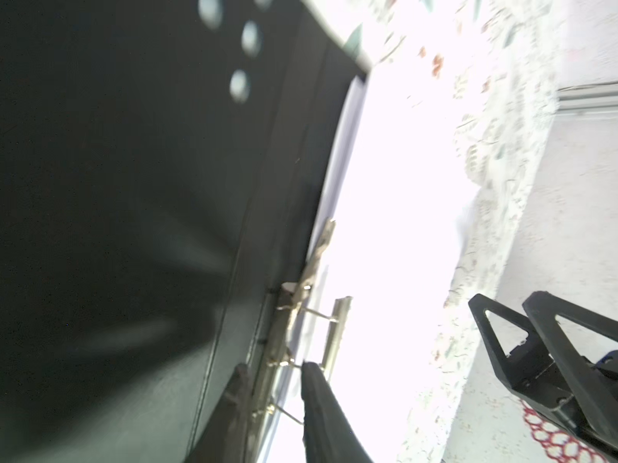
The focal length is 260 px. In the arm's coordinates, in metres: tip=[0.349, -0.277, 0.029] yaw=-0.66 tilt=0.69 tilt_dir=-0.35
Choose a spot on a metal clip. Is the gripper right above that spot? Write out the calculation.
Metal clip: pixel (335, 328)
Spot straight below the gripper: (239, 339)
Offset right in the picture: about 0.042 m
Offset up in the picture: about -0.003 m
Picture right, in the arm's axes = (cos(yaw), sin(yaw)) = (cos(-0.66), sin(-0.66)) = (0.790, -0.613)
Picture up, in the arm's axes = (-sin(yaw), cos(yaw)) = (0.613, 0.790)
Move = offset right * picture right + offset up * picture up = 0.042 * (0.790, -0.613) + (-0.003) * (0.613, 0.790) = (0.031, -0.028) m
New position = tip + move = (0.349, -0.277) + (0.031, -0.028) = (0.380, -0.305) m
Distance to move = sqrt(0.031^2 + (-0.028)^2) = 0.042 m
Lined up (within 0.02 m)? 0.042 >= 0.02, so no
